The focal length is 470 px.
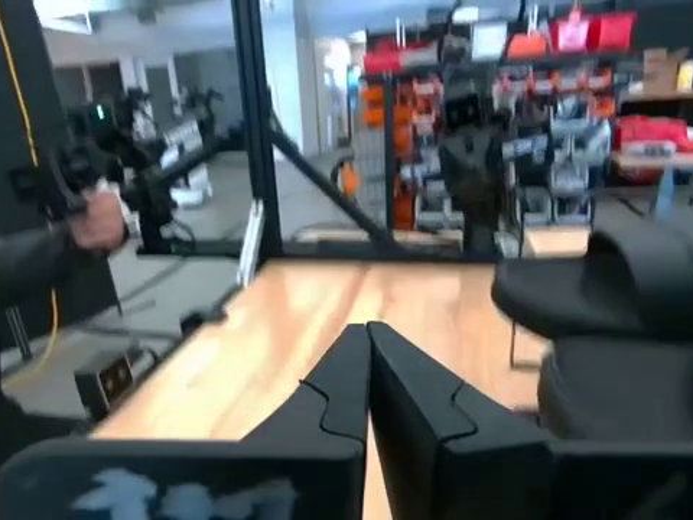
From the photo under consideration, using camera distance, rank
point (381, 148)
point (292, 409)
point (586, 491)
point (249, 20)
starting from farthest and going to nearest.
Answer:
point (381, 148), point (249, 20), point (292, 409), point (586, 491)

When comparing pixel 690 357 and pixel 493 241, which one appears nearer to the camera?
pixel 690 357

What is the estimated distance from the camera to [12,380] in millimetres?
1818

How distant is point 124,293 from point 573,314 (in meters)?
2.76

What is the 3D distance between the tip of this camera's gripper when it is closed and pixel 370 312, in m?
0.51

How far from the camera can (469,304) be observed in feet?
2.08

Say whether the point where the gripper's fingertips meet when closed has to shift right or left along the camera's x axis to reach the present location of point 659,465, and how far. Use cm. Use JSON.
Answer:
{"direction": "right", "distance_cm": 1.9}

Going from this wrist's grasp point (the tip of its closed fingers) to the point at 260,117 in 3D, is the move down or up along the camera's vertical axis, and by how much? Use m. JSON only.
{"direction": "up", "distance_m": 0.247}

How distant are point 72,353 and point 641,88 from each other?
3.77m

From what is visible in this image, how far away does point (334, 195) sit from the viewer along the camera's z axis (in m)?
0.77

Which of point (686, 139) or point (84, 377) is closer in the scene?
point (84, 377)

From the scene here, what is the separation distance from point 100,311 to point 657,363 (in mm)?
2541

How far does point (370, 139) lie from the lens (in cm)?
258.0

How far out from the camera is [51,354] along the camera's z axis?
1998 mm

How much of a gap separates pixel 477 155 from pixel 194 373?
0.40 metres

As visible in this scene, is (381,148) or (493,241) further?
(381,148)

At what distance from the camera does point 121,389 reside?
449 millimetres

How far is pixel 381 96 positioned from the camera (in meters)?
2.44

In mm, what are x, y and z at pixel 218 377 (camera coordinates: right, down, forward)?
(-137, 126, 490)

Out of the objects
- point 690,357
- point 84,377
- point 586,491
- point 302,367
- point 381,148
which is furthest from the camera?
point 381,148

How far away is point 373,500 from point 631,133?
218.7cm

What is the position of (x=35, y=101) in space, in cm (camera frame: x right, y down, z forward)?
(-133.0, -67.6, 189.7)

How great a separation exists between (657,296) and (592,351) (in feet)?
0.14

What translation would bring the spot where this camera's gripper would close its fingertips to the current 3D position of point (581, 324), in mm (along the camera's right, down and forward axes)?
(104, 11, 112)

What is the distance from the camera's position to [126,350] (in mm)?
460

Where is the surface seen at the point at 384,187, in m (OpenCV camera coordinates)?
(0.205, -0.399, 2.570)

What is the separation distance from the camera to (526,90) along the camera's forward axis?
6.497ft
